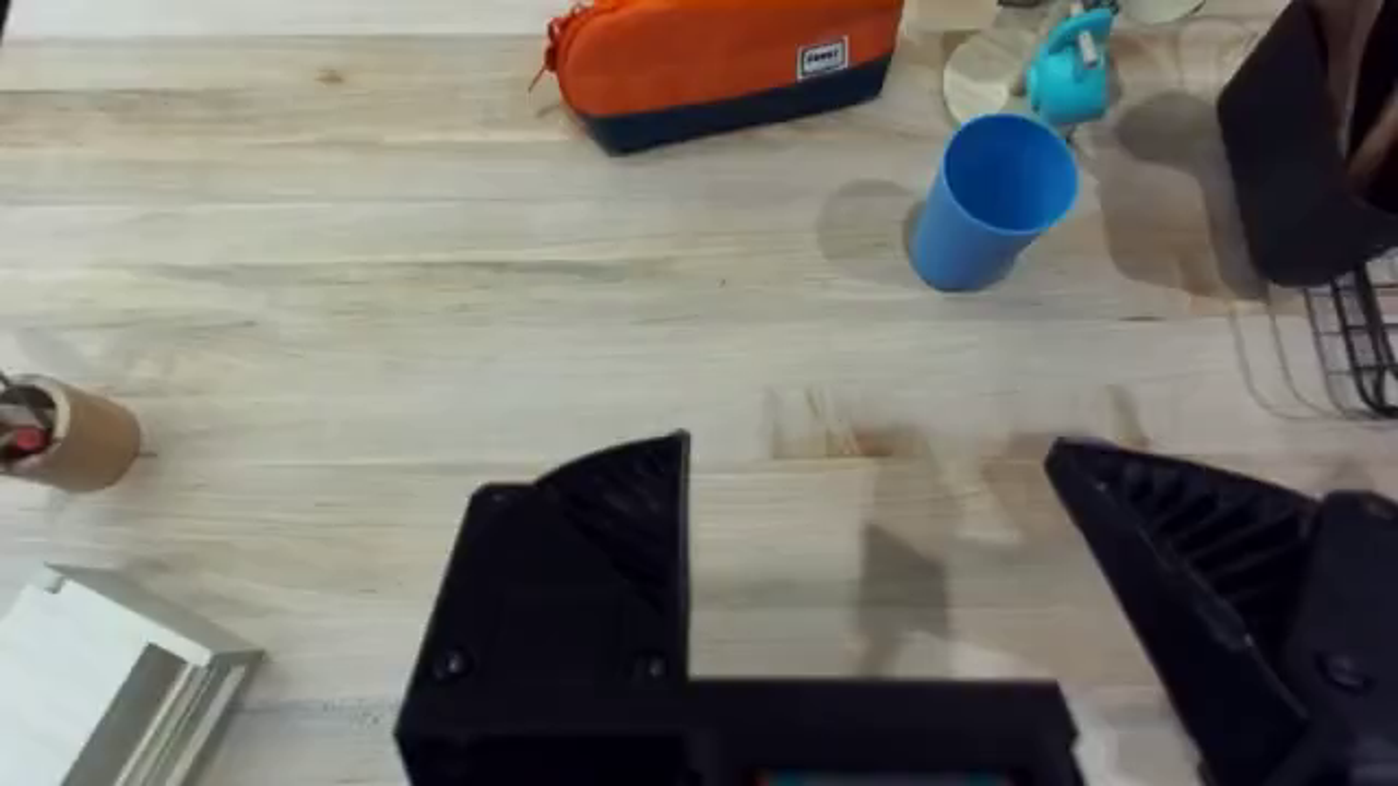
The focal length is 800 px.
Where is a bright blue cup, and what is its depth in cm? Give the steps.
Pixel: (992, 201)
Edges: (914, 268), (1051, 131)
Apparent size = sqrt((1051 - 914)^2 + (268 - 131)^2) = 194 px
Actual size ≈ 11.3 cm
Depth = focal length * actual size / apparent size = 800 * 11.3 / 194 = 46.6 cm
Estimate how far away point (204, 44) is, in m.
0.594
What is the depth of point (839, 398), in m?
0.511
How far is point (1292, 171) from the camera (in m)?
0.457
